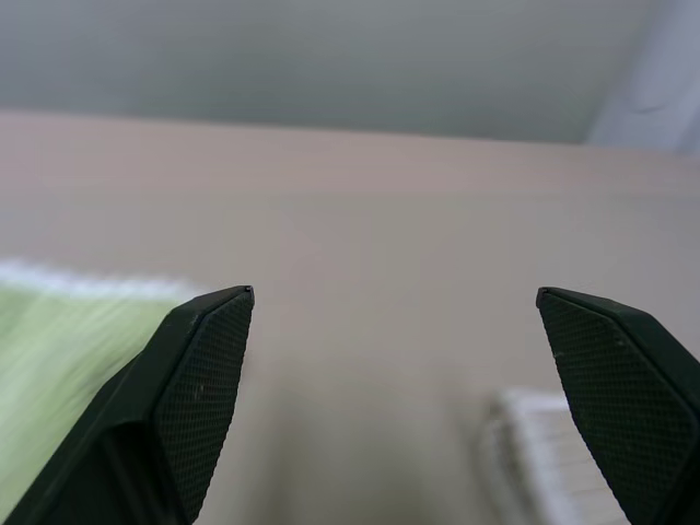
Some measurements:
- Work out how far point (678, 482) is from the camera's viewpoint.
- 0.060 meters.
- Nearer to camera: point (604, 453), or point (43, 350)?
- Point (604, 453).
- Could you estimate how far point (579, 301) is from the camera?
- 0.088 meters.
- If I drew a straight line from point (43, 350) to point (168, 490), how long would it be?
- 0.122 meters.
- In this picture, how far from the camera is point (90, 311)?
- 0.169 meters.
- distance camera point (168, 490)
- 0.063 meters.
